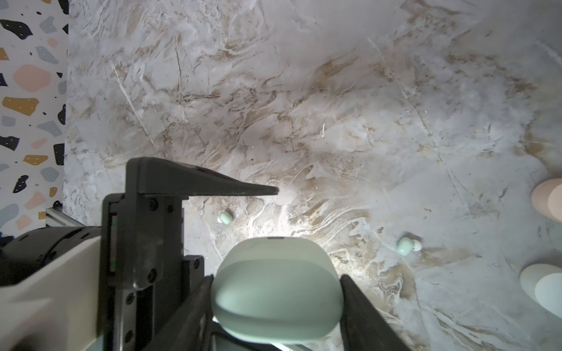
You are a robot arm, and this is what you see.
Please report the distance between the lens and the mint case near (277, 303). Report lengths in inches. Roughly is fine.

3in

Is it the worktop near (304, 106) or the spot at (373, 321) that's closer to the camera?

the spot at (373, 321)

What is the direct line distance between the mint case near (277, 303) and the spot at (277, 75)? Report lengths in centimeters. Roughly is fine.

28cm

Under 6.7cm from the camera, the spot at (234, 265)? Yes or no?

no

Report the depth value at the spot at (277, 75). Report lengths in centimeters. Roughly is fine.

29cm

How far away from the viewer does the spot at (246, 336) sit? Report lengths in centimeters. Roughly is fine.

9cm

